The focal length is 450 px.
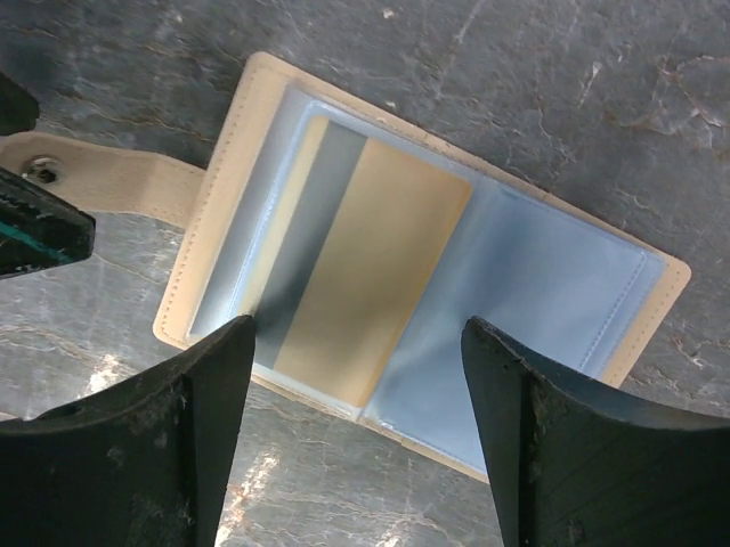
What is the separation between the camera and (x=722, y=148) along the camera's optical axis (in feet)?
0.463

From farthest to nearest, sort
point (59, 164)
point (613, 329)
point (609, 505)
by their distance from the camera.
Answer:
point (613, 329), point (59, 164), point (609, 505)

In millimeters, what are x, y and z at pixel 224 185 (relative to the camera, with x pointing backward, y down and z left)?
(-145, -29, 45)

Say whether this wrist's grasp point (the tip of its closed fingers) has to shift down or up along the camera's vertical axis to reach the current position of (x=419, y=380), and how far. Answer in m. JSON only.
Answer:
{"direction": "down", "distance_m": 0.021}

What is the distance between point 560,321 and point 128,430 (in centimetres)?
13.7

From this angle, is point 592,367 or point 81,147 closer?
point 81,147

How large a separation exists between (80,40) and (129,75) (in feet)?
0.057

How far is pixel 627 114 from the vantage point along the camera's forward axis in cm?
13.9

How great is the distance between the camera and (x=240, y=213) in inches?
5.88

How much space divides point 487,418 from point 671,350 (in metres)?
0.087

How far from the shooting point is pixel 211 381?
108mm

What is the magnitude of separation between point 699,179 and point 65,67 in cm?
20.7

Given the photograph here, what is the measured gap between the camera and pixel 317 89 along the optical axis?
0.139m

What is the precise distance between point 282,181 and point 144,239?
5.3 centimetres

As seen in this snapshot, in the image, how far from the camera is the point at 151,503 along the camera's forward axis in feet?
0.254

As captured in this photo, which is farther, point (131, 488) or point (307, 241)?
point (307, 241)

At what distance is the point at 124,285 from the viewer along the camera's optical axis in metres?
0.159

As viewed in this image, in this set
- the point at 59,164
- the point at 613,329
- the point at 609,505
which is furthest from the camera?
the point at 613,329

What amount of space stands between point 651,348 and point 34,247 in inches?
7.55

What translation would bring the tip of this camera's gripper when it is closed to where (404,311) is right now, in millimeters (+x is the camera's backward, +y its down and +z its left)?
(-8, -5, -17)

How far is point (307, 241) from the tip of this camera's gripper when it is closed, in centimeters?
3.4

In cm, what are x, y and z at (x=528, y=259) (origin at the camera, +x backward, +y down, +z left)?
(-15.1, -0.5, -5.6)

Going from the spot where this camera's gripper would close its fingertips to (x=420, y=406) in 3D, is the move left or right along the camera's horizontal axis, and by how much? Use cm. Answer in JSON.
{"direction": "right", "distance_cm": 2.4}

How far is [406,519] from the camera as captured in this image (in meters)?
0.183

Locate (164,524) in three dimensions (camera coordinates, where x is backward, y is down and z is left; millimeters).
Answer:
(-83, 47, 37)

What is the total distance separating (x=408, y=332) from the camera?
0.160 metres

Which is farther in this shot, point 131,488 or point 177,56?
point 177,56
